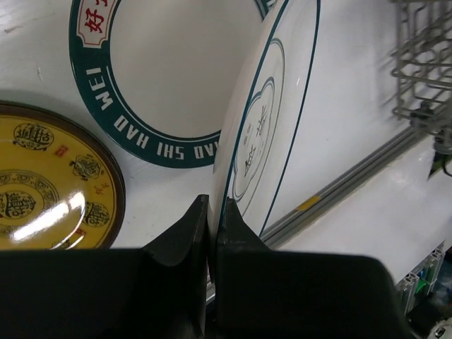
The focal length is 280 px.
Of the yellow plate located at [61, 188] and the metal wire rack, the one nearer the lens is the yellow plate.
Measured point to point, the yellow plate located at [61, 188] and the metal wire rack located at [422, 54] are 0.46 meters apart.
